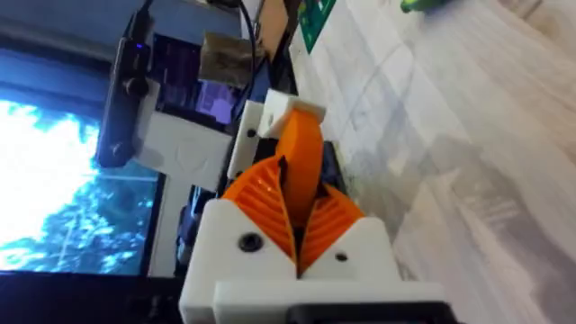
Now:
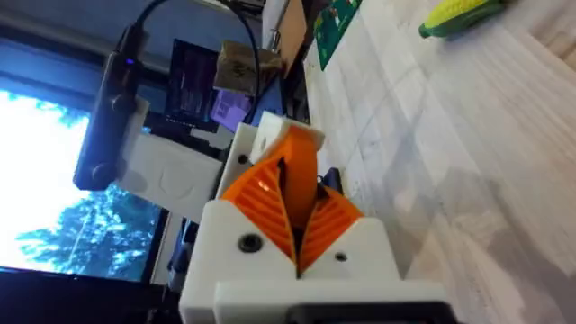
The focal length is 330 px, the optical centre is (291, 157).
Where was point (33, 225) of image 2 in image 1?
[19, 233]
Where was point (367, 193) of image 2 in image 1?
[361, 160]
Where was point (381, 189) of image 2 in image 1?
[374, 153]
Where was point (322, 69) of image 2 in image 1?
[309, 53]
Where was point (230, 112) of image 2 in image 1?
[215, 104]
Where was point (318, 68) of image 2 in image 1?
[304, 52]
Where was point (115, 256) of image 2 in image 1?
[105, 260]
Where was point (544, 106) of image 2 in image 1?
[513, 62]
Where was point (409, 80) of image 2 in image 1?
[394, 54]
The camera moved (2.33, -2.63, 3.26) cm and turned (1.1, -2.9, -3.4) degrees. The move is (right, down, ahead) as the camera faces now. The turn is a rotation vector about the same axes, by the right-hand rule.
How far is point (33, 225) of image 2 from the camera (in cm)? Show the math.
Match in image 1: (19, 233)
Lens distortion: small
Without the rotation = (19, 233) rotated by (-1.1, 2.9, 3.4) degrees = (41, 221)
Parallax in x = 41 - 33 = 8 px, too small to triangulate
Estimated depth ~ 272.3 cm
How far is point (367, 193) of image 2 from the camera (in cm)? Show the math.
Match in image 1: (361, 160)
Lens distortion: small
Without the rotation = (361, 160) rotated by (-1.1, 2.9, 3.4) degrees = (378, 171)
Parallax in y = 171 - 193 = -22 px
Pixels from centre = 171 - 157 = 14 px
Depth = (focal length * move down - pixels from centre * move ahead) / parallax = (330 * (-2.63) - 14 * 3.26) / (-22) = (-867.9 - 45.64) / (-22) = -913.54 / (-22) = 41.5 cm
